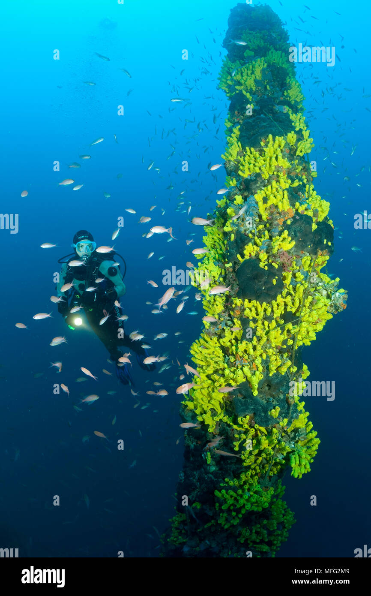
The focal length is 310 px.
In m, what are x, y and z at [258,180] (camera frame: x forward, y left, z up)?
(4.57, -1.07, 1.73)

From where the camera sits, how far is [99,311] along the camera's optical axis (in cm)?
805

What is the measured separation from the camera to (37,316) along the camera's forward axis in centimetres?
670

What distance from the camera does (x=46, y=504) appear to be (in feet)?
60.1

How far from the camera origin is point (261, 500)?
3980mm

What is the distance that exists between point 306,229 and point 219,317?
1.68 meters

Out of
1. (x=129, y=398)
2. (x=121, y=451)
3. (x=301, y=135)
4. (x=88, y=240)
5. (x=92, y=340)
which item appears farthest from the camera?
(x=92, y=340)

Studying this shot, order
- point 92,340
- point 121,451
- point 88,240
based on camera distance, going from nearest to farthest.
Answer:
point 88,240
point 121,451
point 92,340

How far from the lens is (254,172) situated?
4.71m

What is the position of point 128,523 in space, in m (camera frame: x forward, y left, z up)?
(18.14, 3.34, -13.14)

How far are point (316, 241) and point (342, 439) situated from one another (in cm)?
2488

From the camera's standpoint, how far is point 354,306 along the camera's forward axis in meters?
38.9

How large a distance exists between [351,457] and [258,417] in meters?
24.2

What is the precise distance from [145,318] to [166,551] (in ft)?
120

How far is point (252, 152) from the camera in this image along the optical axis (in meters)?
5.02

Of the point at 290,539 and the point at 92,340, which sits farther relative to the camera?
the point at 92,340

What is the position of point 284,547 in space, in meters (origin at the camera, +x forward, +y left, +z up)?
(19.17, -6.12, -15.39)

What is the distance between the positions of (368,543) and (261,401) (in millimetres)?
22215

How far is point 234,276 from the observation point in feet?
14.8

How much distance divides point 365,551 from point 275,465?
4149 mm

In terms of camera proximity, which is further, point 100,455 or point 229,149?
point 100,455

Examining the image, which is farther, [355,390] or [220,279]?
[355,390]

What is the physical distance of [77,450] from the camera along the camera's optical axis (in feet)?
74.7
